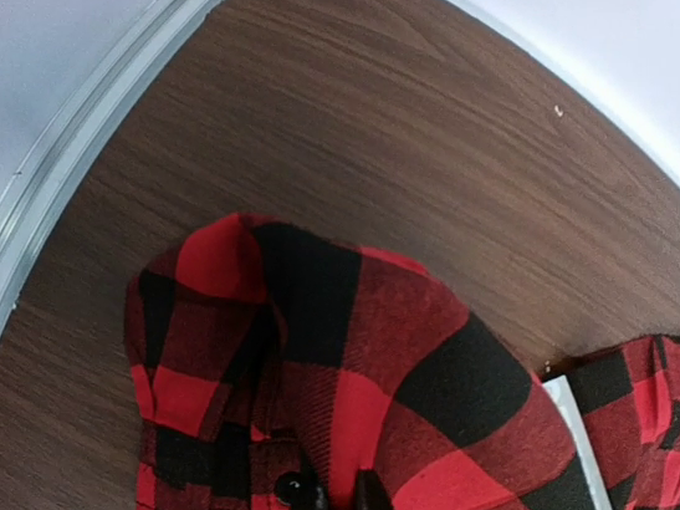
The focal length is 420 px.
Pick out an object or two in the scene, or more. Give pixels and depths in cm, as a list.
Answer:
- sleeve (341,370): 9.7 cm

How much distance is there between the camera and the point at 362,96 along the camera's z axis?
194mm

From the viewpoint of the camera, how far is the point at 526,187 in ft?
0.68

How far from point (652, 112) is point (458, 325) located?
0.28 m

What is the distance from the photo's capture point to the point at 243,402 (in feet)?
0.44

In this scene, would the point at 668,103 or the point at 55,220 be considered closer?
the point at 55,220

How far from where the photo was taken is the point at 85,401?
133 mm

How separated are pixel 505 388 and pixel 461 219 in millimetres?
92

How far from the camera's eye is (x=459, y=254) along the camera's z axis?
0.615ft

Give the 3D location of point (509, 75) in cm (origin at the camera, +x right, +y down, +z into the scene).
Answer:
(10.3, -11.0, 22.6)

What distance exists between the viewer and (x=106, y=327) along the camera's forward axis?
14.2 cm

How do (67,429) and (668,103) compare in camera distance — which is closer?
(67,429)

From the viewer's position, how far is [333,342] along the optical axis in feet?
0.33

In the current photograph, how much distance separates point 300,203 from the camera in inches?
6.82

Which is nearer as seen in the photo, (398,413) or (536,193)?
(398,413)

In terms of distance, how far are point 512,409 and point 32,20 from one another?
21.4 cm

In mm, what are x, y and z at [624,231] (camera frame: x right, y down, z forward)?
(182, -16, 225)

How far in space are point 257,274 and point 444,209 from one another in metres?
0.10
